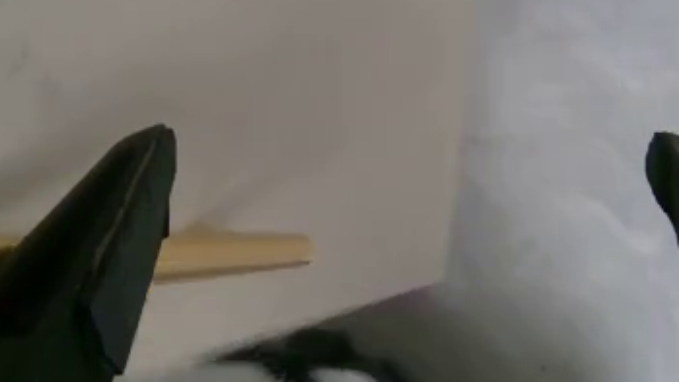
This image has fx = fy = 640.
How far is the surface at (518,137) from where the picture was taken? In metres, please. -> It's roughly 0.736 m from the lens.
For the log: distance between the surface at (555,14) and the surface at (623,114)? In metres, please. -> Around 0.140 m.
I want to know how far the surface at (586,242) is from the surface at (641,14). In metres, please. -> Estimated: 0.264 m.
Give the 3D distance separating the surface at (518,137) and the surface at (514,115). In metres, please. -> About 0.026 m.
